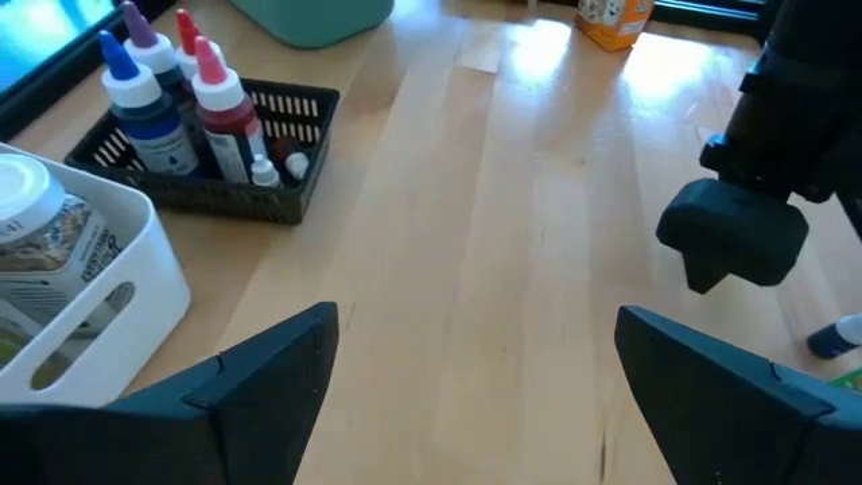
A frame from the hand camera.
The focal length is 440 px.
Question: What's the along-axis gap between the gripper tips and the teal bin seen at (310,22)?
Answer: 39.0 cm more.

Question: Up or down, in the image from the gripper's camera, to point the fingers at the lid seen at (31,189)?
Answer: Shift up.

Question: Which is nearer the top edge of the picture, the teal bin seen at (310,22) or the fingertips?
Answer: The teal bin seen at (310,22) is nearer the top of the picture than the fingertips.

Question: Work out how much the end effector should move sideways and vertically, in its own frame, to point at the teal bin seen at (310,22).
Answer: You'd move 13.7 cm to the left and 11.9 cm up.

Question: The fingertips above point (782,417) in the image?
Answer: Yes.

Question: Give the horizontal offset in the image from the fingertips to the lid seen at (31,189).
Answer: Roughly 18.9 cm to the left.

